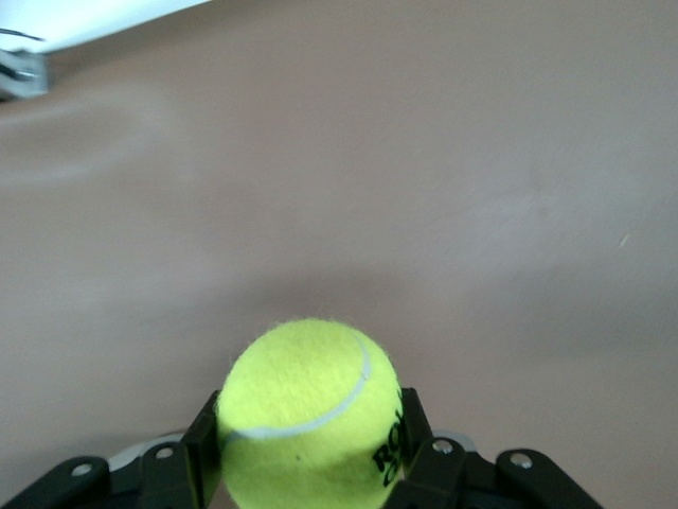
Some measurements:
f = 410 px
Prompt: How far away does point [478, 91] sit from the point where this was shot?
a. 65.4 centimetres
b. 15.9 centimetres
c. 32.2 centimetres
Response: c

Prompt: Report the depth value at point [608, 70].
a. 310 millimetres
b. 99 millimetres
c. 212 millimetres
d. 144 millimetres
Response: a

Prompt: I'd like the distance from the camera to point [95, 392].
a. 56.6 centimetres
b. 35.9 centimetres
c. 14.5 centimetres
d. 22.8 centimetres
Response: b

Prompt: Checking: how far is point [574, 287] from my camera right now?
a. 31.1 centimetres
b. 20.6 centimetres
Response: a

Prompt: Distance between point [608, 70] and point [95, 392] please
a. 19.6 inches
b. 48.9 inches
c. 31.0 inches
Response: a

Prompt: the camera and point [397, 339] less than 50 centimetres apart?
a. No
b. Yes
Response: b

